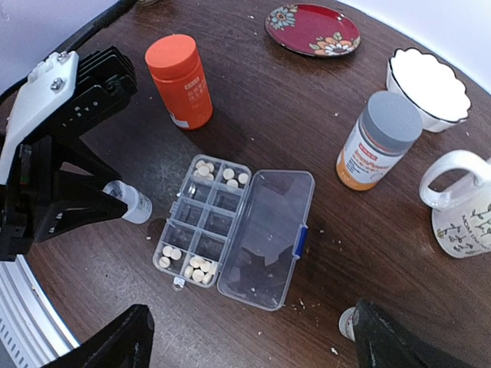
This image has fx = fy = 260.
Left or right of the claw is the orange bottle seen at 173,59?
left
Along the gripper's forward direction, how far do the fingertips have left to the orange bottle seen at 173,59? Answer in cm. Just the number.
18.0
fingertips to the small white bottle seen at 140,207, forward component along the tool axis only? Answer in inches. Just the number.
5.2
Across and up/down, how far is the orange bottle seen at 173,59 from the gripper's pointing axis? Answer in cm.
left: 7.3 / up: 10.4
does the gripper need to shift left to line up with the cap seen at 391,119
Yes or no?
No.
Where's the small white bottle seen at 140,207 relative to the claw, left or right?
left
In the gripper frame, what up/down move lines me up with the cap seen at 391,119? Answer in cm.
up: 6.0
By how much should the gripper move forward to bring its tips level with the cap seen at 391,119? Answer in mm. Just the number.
122
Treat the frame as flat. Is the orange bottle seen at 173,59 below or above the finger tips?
Above.
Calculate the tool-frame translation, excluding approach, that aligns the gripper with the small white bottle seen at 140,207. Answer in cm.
left: 10.1 / down: 2.3
